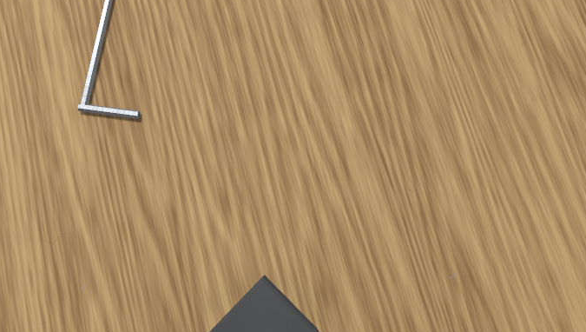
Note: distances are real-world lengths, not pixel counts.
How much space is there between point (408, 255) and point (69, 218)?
0.132m

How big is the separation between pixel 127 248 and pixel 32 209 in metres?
0.041

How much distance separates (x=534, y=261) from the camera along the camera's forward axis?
0.181 m

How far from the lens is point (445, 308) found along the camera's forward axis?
0.177m

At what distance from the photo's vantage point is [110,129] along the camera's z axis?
187mm

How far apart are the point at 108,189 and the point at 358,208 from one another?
3.90 inches

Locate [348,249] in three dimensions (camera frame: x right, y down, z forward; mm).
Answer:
(21, 32, 180)

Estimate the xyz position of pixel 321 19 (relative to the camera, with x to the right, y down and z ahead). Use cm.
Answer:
(1.2, -6.2, 19.9)

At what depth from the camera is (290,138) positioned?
0.188 metres

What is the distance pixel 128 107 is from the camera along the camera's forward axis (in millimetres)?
189

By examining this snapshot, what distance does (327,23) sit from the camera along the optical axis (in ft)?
0.651

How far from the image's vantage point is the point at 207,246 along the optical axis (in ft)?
0.586

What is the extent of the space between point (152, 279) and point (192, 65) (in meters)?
0.088

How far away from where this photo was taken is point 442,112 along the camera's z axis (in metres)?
0.192
